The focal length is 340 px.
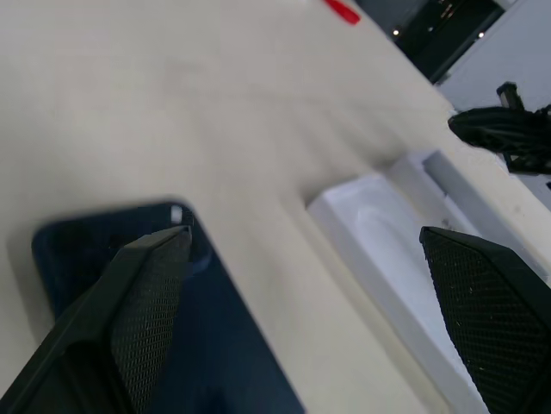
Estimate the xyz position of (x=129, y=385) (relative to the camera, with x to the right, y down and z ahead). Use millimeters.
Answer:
(-27, 32, 61)

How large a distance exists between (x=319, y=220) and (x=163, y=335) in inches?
6.74

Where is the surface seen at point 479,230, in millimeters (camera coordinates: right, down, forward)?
(217, 20, 360)

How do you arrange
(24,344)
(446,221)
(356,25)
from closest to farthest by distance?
(24,344)
(446,221)
(356,25)

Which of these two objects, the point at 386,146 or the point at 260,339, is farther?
the point at 386,146

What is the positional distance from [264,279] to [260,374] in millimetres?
55

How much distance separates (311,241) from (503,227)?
245 millimetres

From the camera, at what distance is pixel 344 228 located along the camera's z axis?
0.225m

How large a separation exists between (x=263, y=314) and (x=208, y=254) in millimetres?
43

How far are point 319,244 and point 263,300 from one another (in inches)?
2.73

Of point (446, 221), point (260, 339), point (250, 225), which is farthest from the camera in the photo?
point (446, 221)

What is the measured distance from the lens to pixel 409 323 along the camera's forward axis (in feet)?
0.702

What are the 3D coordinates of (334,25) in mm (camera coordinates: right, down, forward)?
(97, -315, 563)

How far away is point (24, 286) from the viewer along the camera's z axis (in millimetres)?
132

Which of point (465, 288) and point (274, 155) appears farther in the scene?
point (274, 155)

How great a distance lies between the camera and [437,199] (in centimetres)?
31.6

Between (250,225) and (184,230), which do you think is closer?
(184,230)

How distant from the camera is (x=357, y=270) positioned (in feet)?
0.748

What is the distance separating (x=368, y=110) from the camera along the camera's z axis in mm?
416

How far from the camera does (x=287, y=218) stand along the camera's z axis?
234mm

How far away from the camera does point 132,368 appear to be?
0.062 metres

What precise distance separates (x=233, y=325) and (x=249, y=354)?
0.048 feet

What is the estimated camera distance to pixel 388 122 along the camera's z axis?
1.403ft
